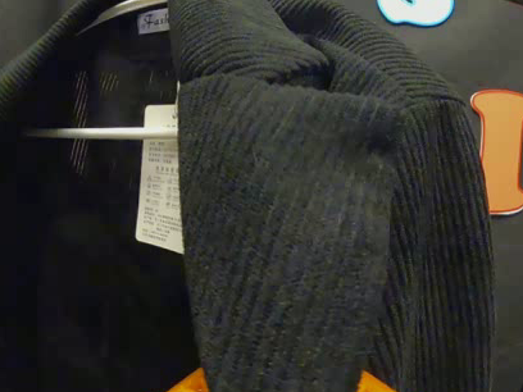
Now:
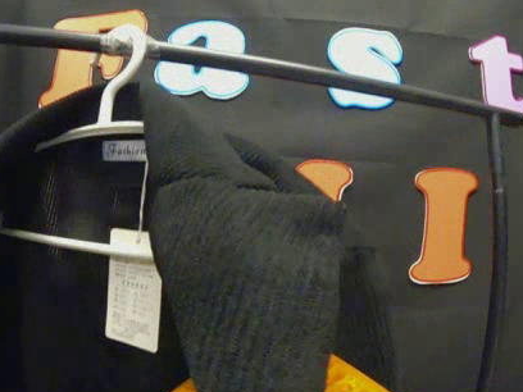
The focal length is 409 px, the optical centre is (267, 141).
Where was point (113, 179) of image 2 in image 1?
[150, 53]
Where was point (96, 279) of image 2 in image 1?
[129, 167]
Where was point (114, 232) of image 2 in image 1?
[149, 110]
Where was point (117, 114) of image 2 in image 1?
out of view
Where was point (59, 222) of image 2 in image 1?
[90, 107]
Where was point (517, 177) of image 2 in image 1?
out of view
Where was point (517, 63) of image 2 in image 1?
out of view
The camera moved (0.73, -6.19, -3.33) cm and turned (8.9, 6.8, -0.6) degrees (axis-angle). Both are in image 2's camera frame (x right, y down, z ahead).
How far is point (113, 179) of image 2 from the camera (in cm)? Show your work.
In image 1: (150, 53)
Lens distortion: too large to triangulate
Estimated depth ≈ 29.8 cm
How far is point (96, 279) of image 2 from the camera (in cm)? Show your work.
In image 1: (129, 167)
Lens distortion: too large to triangulate
Estimated depth ≈ 27.9 cm
